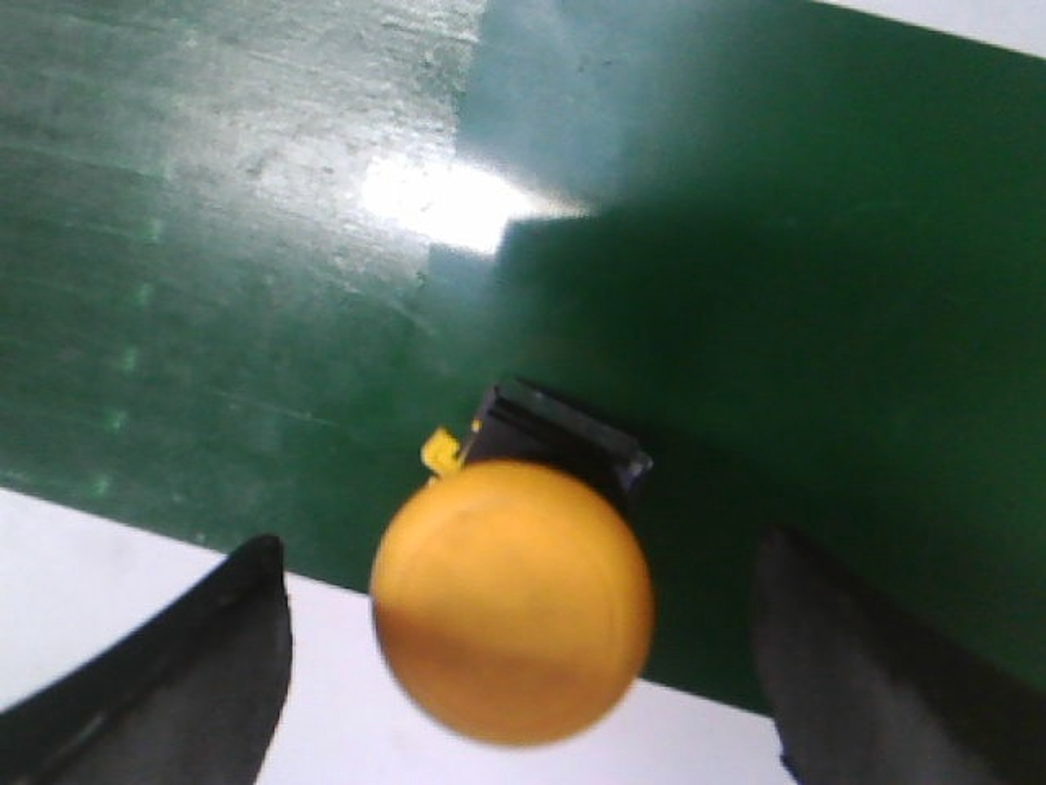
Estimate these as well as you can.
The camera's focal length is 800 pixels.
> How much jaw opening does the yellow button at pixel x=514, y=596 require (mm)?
37 millimetres
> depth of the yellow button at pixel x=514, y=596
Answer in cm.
10.5 centimetres
